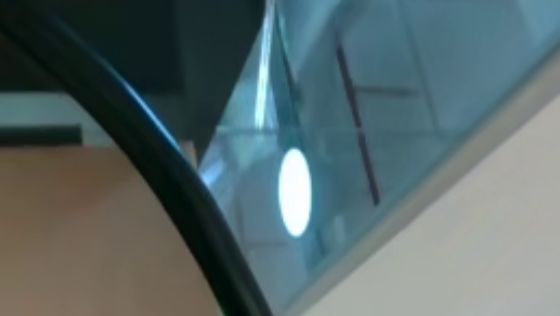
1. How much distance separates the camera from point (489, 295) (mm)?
2089 mm
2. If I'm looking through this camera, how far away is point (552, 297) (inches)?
84.6 in
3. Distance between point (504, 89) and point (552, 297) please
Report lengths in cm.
121.3 cm
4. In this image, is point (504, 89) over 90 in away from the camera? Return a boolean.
False
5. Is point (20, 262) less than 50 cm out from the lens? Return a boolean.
False
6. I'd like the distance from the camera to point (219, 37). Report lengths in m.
1.031 m
